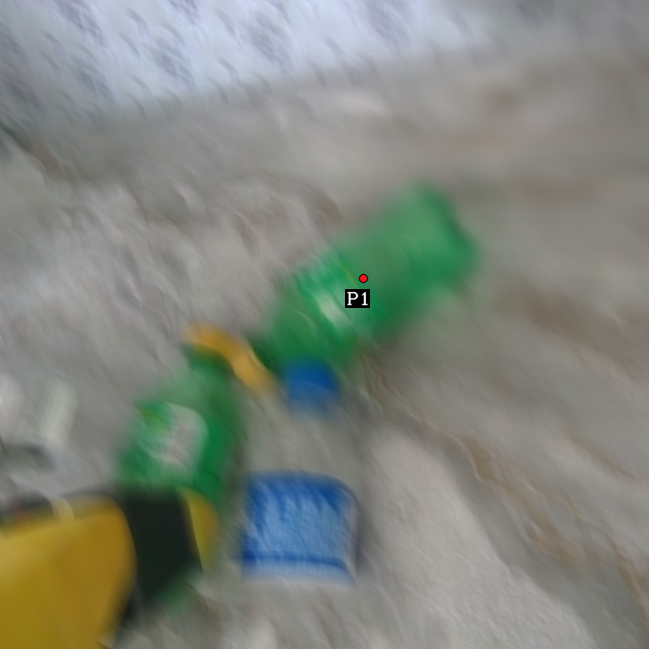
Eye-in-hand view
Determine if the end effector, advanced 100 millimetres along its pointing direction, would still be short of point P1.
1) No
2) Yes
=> 2)
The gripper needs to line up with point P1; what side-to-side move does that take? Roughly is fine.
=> left by 12 millimetres
